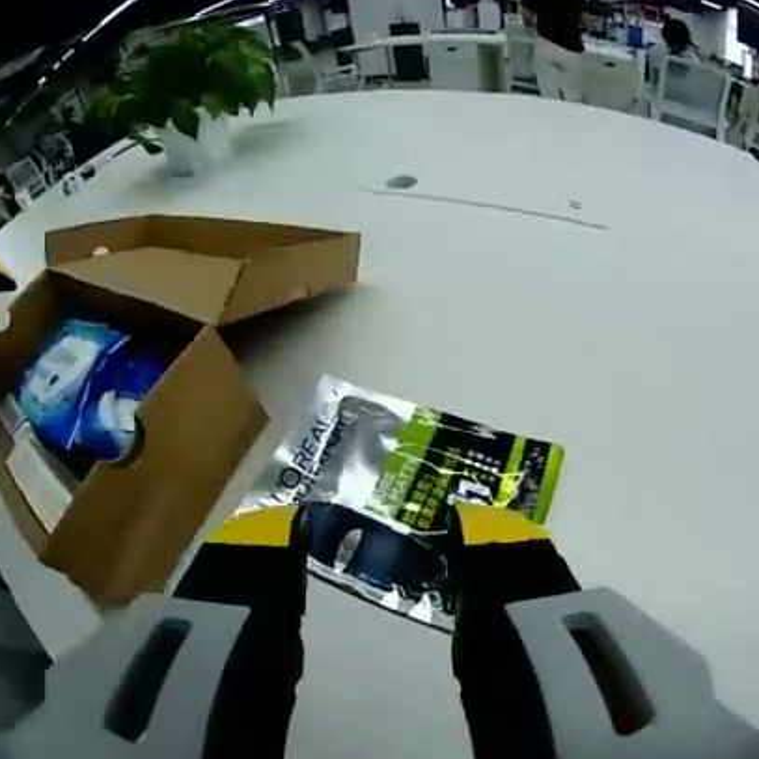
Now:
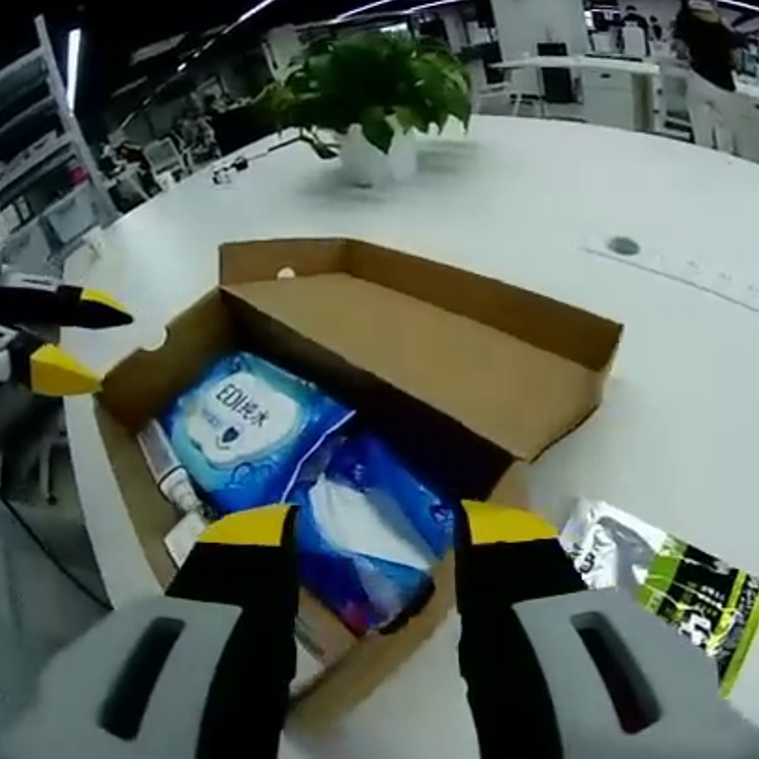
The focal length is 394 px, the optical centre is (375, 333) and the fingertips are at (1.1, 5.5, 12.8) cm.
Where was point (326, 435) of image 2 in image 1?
[108, 356]
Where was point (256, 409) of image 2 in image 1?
[71, 356]
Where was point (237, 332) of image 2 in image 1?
[63, 304]
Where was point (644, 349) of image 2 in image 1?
[402, 258]
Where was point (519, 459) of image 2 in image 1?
[206, 325]
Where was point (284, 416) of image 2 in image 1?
[87, 354]
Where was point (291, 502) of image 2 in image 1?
[84, 411]
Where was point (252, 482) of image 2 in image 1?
[65, 408]
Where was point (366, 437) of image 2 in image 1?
[144, 358]
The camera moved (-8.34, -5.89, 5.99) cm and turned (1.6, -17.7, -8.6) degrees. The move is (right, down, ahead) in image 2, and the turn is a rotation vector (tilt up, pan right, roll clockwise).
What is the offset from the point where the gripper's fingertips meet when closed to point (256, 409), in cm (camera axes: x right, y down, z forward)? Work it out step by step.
Same point in image 1: (71, 356)
Lens distortion: too large to triangulate
Depth ≈ 26.9 cm
Right of the camera ≈ -8.5 cm
Down from the camera ≈ 5.4 cm
Offset = (right, down, depth) − fingertips = (-8.5, 5.4, 26.9) − (1.1, 5.5, 12.8) = (-9.6, -0.1, 14.1) cm
Would the fingertips close on that exact spot? no
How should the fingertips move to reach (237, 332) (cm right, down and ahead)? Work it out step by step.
Same point in image 1: (63, 304)
Lens distortion: too large to triangulate
Depth ≈ 35.0 cm
Right of the camera ≈ -12.7 cm
Down from the camera ≈ -0.1 cm
Offset = (right, down, depth) − fingertips = (-12.7, -0.1, 35.0) − (1.1, 5.5, 12.8) = (-13.8, -5.6, 22.2) cm
Would the fingertips close on that exact spot? no
